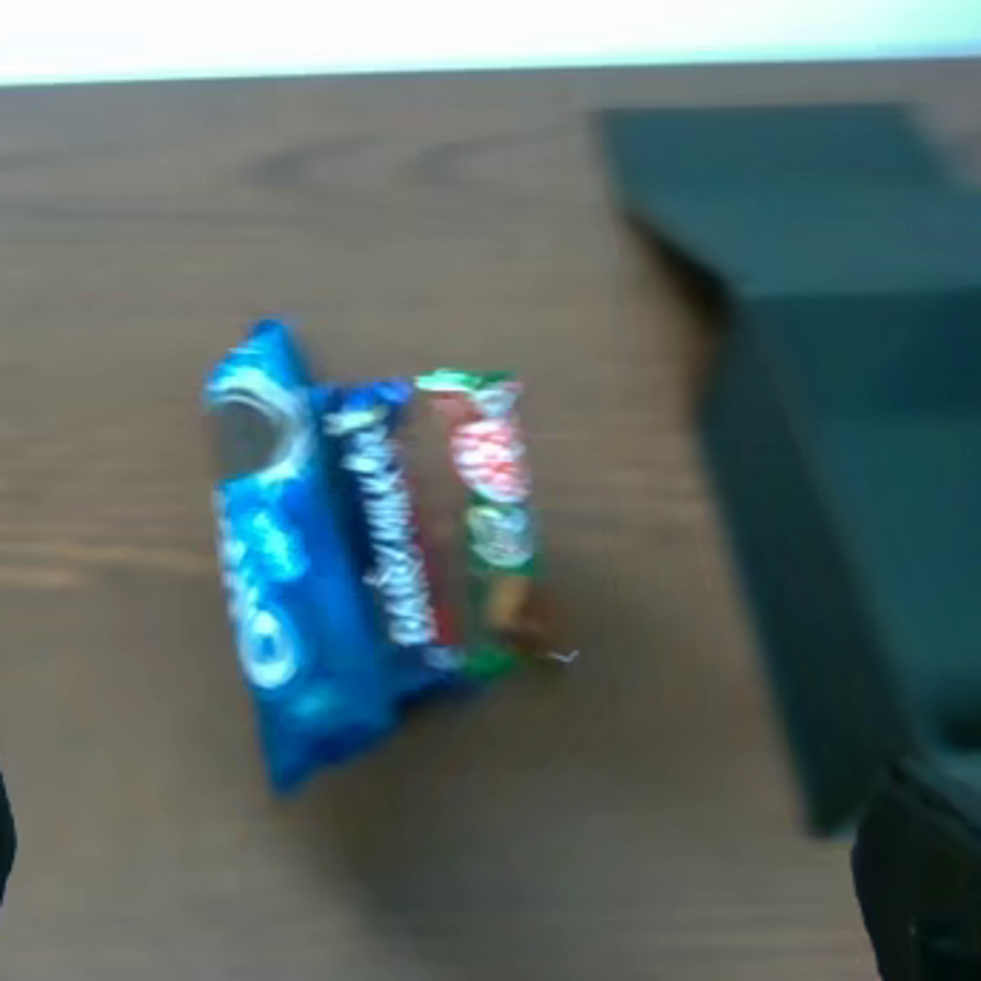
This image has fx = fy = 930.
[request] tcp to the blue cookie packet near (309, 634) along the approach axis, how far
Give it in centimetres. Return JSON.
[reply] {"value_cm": 17.5}
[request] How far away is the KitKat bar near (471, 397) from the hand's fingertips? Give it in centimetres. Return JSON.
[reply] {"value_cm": 30.4}
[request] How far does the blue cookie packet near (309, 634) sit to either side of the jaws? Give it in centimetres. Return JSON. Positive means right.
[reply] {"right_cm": -3.8}
